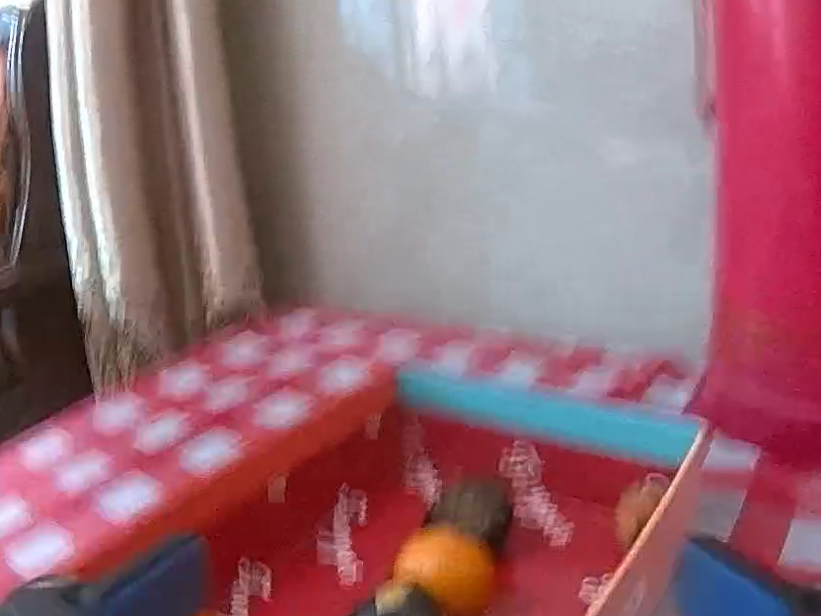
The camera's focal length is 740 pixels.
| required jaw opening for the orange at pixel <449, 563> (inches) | 1.5 |
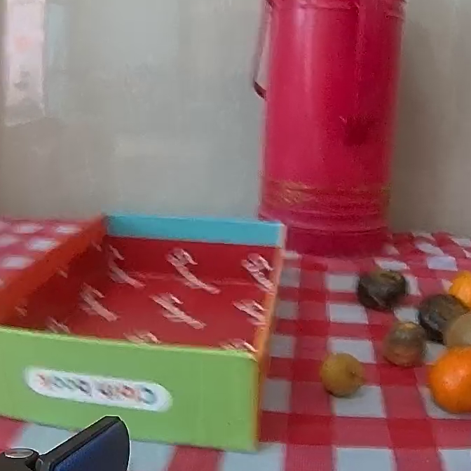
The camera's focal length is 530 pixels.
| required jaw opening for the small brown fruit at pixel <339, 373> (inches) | 1.0 |
